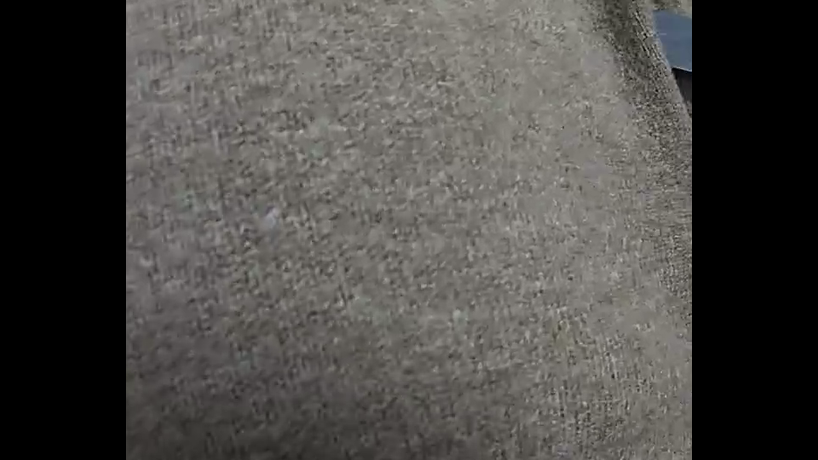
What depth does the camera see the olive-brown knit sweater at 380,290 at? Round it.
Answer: 9 centimeters
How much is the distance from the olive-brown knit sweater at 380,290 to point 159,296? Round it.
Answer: 4 centimeters
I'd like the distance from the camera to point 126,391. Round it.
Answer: 7 centimeters
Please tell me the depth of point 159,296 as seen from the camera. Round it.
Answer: 7 centimeters
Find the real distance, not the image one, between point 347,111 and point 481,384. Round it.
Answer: 5 centimeters
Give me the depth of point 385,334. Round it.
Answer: 8 centimeters
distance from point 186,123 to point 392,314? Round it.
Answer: 5 centimeters
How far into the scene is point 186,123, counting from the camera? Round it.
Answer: 8 centimeters
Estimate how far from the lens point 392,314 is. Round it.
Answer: 9 centimeters
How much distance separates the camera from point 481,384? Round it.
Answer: 9 centimeters
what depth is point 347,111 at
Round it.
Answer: 9 centimeters
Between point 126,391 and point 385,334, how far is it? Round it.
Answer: 4 centimeters
